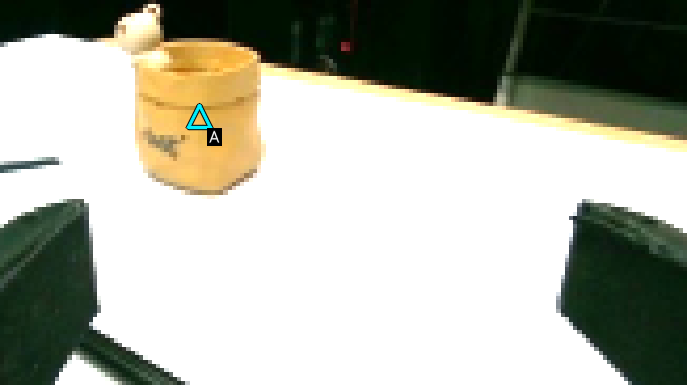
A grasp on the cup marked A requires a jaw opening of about 7.6 centimeters.
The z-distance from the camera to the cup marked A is 28.5 centimeters.
